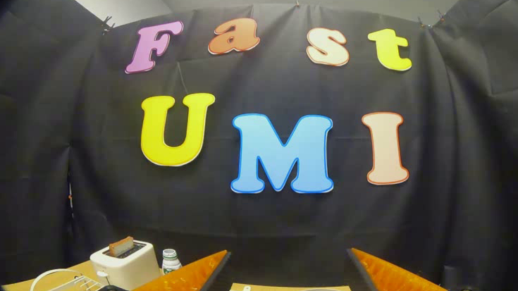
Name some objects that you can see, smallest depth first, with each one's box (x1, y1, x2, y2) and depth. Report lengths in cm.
- white toaster: [90, 240, 161, 290]; 46.1 cm
- white bottle: [162, 249, 182, 274]; 48.0 cm
- yellow letter sign: [141, 93, 215, 166]; 76.3 cm
- blue letter sign: [231, 113, 333, 193]; 79.8 cm
- yellow letter sign: [368, 29, 412, 71]; 87.9 cm

